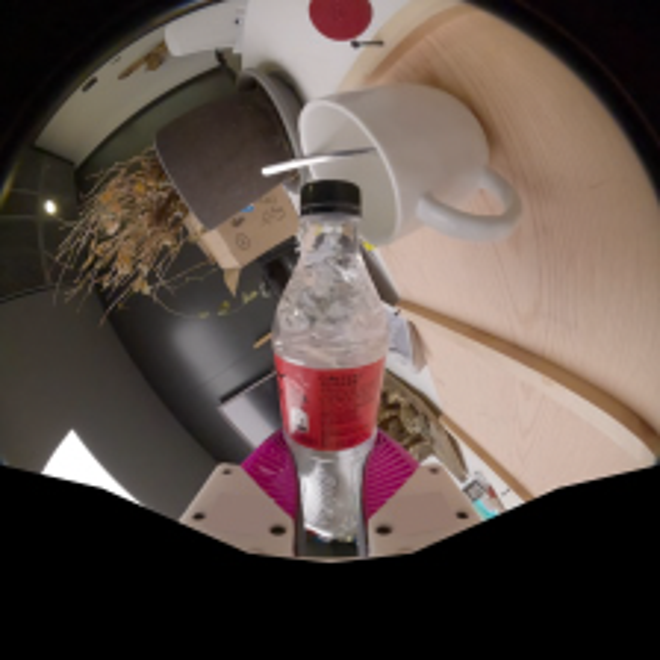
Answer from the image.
Comparing point (251,328) with the pale table at (546,355), the object at greater depth is point (251,328).
The distance between the lens and point (464,254) is 0.19 meters.
In camera coordinates, point (160,372) has a depth of 2.24 meters.
Comparing how far point (543,363) and point (204,299) are from the camera, the nearer is point (543,363).
Measured from the camera, point (263,299) is 2.33 meters away.
